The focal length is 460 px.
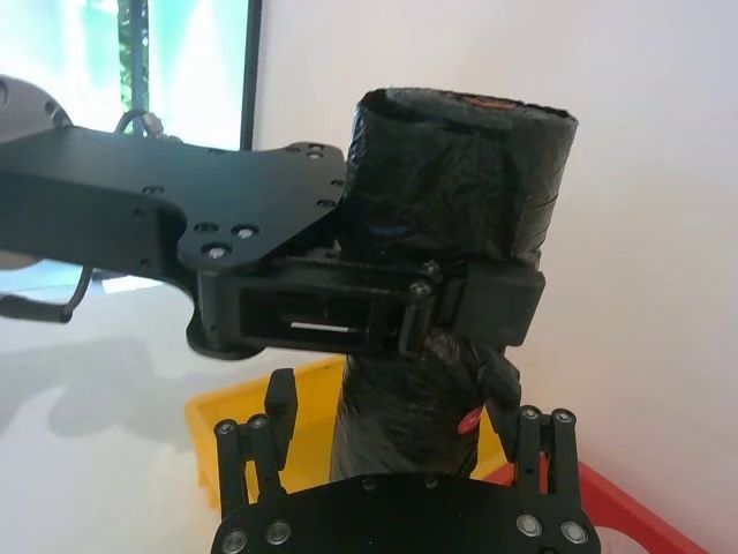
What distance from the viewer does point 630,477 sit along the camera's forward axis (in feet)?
1.201

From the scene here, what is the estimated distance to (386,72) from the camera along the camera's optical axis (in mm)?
527

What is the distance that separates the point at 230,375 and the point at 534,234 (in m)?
0.437

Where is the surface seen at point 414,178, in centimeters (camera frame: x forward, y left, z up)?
(9.8, -1.0, 2.1)

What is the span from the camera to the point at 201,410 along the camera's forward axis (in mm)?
360

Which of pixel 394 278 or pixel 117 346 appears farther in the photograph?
pixel 117 346

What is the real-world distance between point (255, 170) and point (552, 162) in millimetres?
76

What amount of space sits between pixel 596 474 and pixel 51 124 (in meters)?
0.406

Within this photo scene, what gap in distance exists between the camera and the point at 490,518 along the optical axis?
0.342 feet

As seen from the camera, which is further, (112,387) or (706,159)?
(112,387)

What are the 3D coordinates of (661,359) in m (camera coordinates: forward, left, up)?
(0.329, -0.216, -0.060)

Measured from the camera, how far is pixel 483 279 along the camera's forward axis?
104mm

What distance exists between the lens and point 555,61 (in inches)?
14.20

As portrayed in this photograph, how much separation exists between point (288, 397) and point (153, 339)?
0.423m

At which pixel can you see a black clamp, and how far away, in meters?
(450, 185), 0.097 meters

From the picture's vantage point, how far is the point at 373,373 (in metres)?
0.132

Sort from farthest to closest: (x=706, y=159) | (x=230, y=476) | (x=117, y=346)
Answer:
1. (x=117, y=346)
2. (x=706, y=159)
3. (x=230, y=476)

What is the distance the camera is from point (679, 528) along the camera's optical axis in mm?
338
